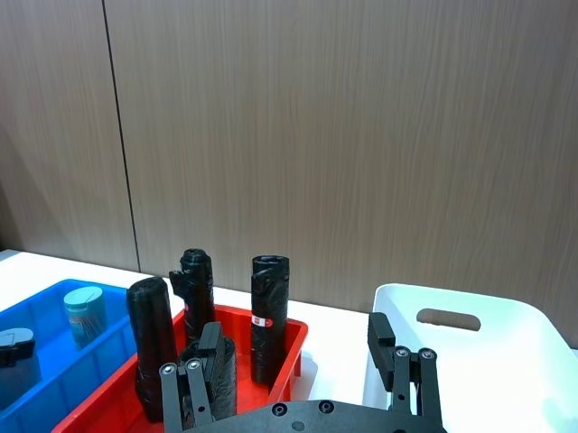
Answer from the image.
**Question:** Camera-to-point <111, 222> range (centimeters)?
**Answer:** Approx. 73.1 cm

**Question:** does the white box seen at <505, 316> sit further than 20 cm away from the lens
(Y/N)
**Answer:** Y

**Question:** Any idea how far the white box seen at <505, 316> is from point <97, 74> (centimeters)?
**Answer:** Approx. 75.1 cm

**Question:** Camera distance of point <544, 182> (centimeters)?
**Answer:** Approx. 47.6 cm

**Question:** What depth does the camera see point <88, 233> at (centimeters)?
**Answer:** Approx. 75.8 cm

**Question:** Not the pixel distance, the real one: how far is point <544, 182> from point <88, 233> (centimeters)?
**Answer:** Approx. 82.6 cm

